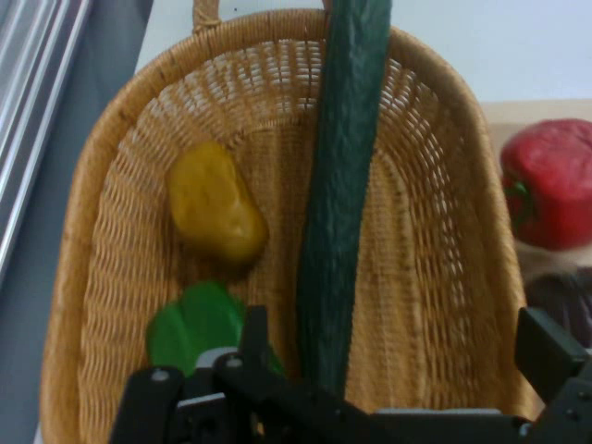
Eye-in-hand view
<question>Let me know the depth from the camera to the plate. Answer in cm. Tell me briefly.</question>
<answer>I don't see the plate anywhere in the frame.</answer>
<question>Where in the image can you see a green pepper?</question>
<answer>(194, 326)</answer>
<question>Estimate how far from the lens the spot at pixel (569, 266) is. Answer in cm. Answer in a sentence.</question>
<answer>From the lens, the spot at pixel (569, 266) is about 36 cm away.</answer>
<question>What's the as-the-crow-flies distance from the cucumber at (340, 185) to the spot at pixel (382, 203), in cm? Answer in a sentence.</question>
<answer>Going straight from the cucumber at (340, 185) to the spot at pixel (382, 203) covers 7 cm.</answer>
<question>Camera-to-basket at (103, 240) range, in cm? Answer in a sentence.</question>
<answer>The basket at (103, 240) appears at a camera distance of 38 cm.</answer>
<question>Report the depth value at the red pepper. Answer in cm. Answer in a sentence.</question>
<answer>The camera is separated from the red pepper by 34 cm.</answer>
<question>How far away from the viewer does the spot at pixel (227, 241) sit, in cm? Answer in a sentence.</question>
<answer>The range from the camera to the spot at pixel (227, 241) is 37 cm.</answer>
